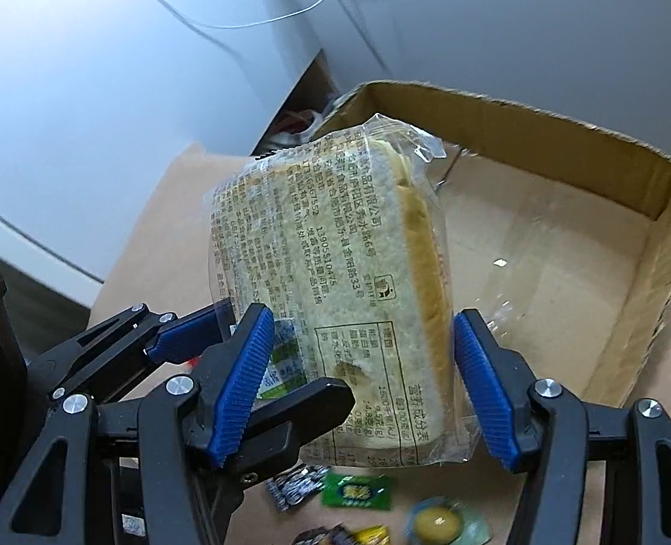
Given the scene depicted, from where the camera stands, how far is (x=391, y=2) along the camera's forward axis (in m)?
0.522

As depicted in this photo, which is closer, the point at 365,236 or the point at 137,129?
the point at 365,236

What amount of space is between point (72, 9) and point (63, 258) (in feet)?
1.089

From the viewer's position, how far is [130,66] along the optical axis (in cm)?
40.5

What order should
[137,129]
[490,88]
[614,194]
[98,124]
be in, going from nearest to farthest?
1. [614,194]
2. [98,124]
3. [137,129]
4. [490,88]

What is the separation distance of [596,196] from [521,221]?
6.1cm

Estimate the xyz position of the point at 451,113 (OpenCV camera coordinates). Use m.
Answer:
(0.087, -0.118, 0.253)

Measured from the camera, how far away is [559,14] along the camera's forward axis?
0.390 m

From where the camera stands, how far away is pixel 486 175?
0.262 m

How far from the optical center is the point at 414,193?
10.1 cm

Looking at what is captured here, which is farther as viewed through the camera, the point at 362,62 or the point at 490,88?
the point at 362,62

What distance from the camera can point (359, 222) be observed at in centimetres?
10.3

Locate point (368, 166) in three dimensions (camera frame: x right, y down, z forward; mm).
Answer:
(9, -30, 102)

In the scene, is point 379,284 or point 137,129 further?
point 137,129

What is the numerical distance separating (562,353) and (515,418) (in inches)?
6.34

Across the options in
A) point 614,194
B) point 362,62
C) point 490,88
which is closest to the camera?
point 614,194

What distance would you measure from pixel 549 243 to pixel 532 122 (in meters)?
0.082

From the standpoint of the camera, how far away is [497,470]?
0.188 m

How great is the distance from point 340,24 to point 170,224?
1.689ft

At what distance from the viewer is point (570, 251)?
0.696 ft

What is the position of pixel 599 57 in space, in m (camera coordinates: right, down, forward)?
(0.431, -0.335, 0.418)

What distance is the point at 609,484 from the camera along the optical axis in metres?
0.058

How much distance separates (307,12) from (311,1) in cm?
3.4
